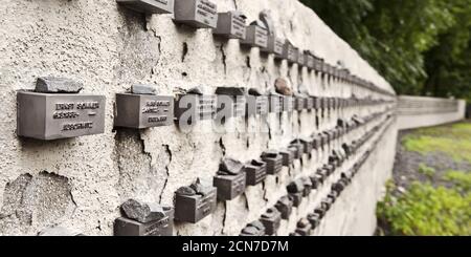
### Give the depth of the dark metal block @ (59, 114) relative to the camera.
About 82.6 cm.

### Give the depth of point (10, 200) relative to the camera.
About 81.5 cm.

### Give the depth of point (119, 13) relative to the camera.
About 94.5 cm.

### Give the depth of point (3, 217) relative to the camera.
About 81.0 cm.

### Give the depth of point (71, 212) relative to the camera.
About 90.0 cm.

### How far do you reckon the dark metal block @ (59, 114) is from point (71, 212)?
They're about 14.2 cm apart.

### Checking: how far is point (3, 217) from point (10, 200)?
Roughly 2.0 cm.

